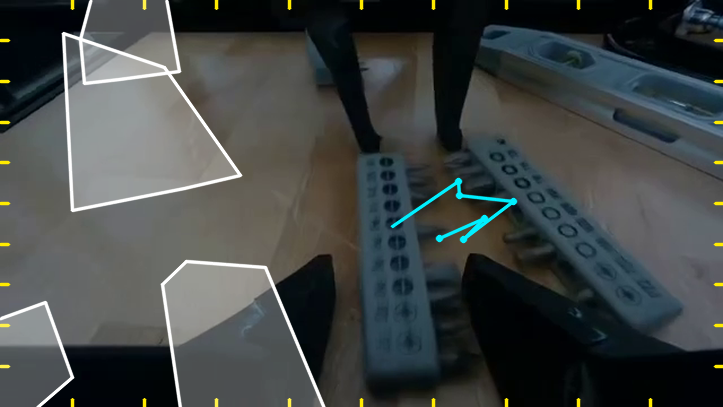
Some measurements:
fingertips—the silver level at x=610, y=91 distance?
5.1 in

